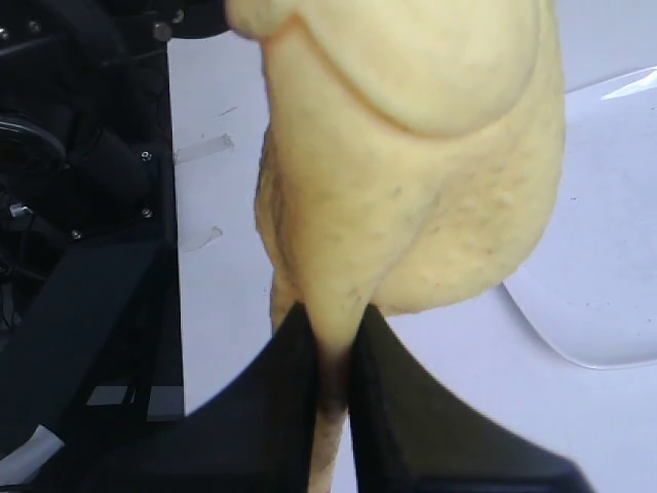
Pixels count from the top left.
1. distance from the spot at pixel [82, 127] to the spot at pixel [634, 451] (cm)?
44.8cm
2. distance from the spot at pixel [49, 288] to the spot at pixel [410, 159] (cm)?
45.7cm
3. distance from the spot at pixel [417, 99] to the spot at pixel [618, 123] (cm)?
44.8cm
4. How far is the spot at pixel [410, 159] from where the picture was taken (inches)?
3.5in
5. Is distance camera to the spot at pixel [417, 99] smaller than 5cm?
no
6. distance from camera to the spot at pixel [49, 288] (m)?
0.457m
